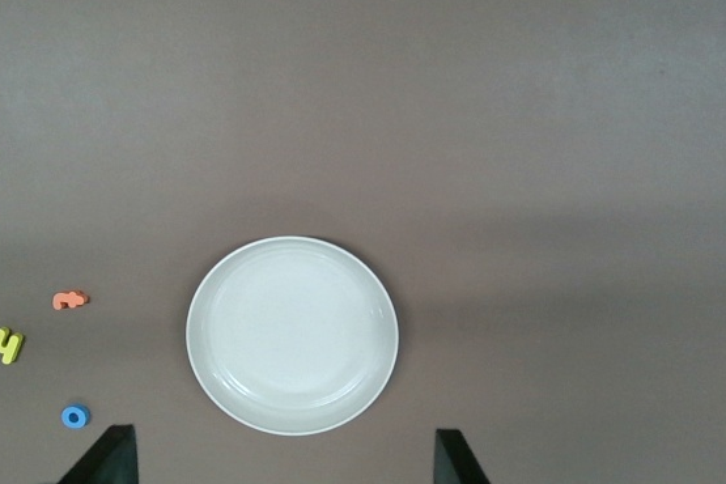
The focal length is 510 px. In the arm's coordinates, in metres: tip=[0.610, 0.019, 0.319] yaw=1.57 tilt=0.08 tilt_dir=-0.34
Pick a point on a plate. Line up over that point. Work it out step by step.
Plate: pixel (292, 328)
Where the gripper would land: (317, 255)
Offset right in the picture ≈ -0.026 m
Offset up in the picture ≈ -0.074 m
Picture right, in the arm's axes = (cos(yaw), sin(yaw)) = (cos(1.57), sin(1.57)) = (0.001, 1.000)
Picture up, in the arm's axes = (-sin(yaw), cos(yaw)) = (-1.000, 0.001)
Move = offset right × picture right + offset up × picture up = -0.026 × (0.001, 1.000) + (-0.074) × (-1.000, 0.001) = (0.074, -0.026) m
Goal = tip + move = (0.610, 0.019) + (0.074, -0.026) = (0.684, -0.007) m
Length of the move = √(0.074² + (-0.026)²) = 0.078 m
Lined up to begin with (within 0.02 m)? 0.078 ≥ 0.02, so no
